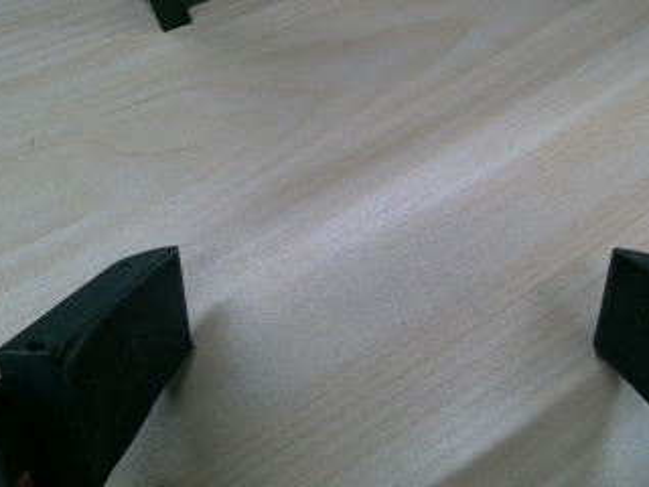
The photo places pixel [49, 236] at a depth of 4.6 inches.
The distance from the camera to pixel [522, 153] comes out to 4.7 inches.
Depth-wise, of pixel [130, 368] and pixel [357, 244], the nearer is pixel [130, 368].
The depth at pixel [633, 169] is 4.6 inches.
